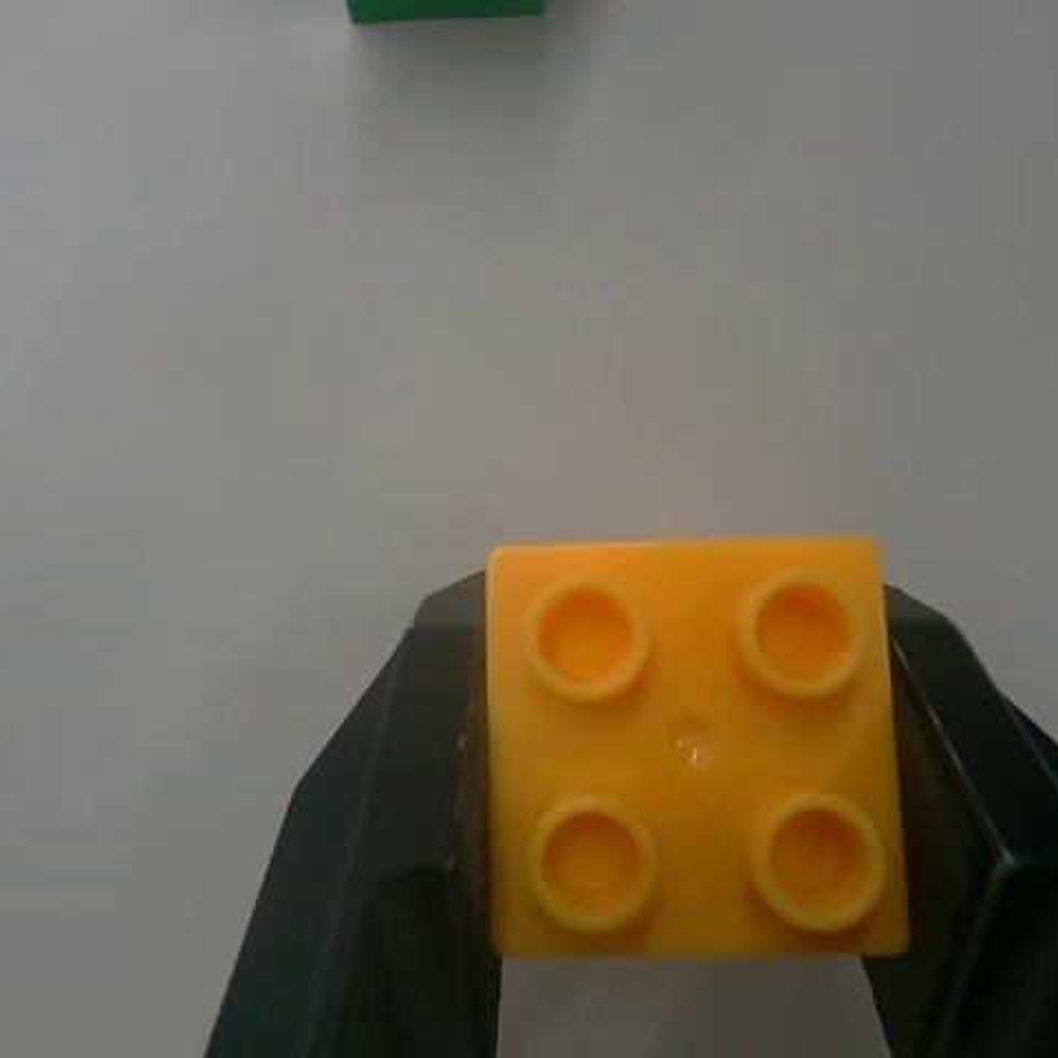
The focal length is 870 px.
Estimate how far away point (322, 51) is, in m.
0.143
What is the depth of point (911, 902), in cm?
6.8
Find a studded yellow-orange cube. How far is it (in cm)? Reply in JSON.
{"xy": [695, 765], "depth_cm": 6.9}
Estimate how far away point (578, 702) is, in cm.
7.1
